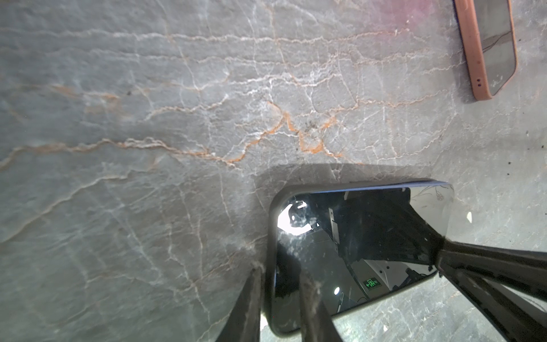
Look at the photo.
Looking at this photo, what's the depth of pixel (x=234, y=180)?
A) 14cm
B) 9cm
Answer: B
How far does pixel (x=278, y=37) lie from the point of view of this shot?
A) 6cm
B) 4cm
C) 16cm
D) 10cm
Answer: D
In terms of distance to the camera, which is greater: pixel (x=316, y=181) or pixel (x=198, y=127)?
A) pixel (x=198, y=127)
B) pixel (x=316, y=181)
Answer: B
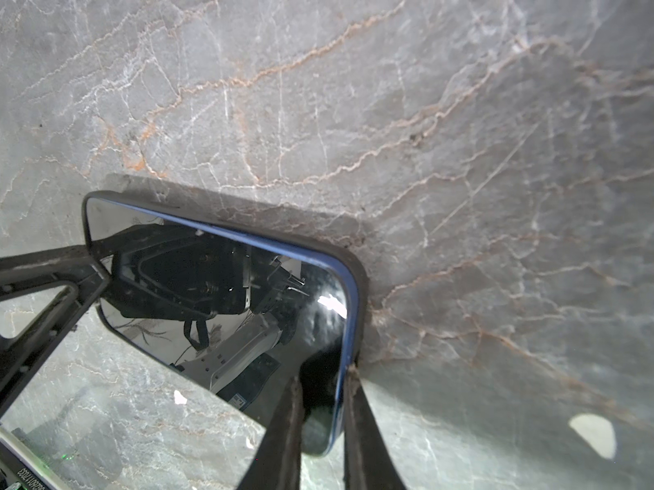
Looking at this photo, what's the depth of pixel (x=129, y=468)?
A) 10cm
B) 2cm
C) 20cm
D) 4cm
Answer: C
How far does pixel (x=467, y=376) lie from the point of view of this shot?
A) 15cm
B) 9cm
Answer: B
In terms of distance to the camera, which is greater: pixel (x=522, y=424) or pixel (x=177, y=371)?
A) pixel (x=522, y=424)
B) pixel (x=177, y=371)
Answer: B
